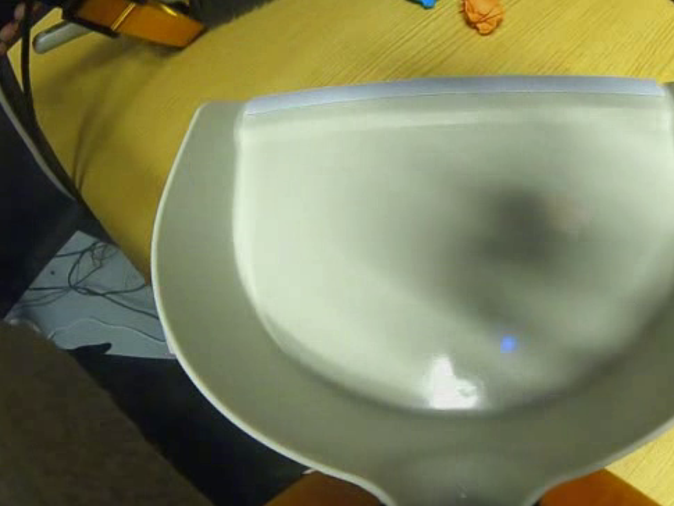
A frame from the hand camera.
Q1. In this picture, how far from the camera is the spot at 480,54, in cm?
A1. Estimated at 24 cm.

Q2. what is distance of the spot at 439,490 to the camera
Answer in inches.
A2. Around 4 in.

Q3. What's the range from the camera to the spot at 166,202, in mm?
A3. Its depth is about 161 mm.

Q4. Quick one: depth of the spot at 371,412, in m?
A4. It's roughly 0.15 m from the lens.

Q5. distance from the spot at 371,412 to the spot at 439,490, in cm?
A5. Estimated: 5 cm.

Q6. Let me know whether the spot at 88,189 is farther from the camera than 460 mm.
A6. no

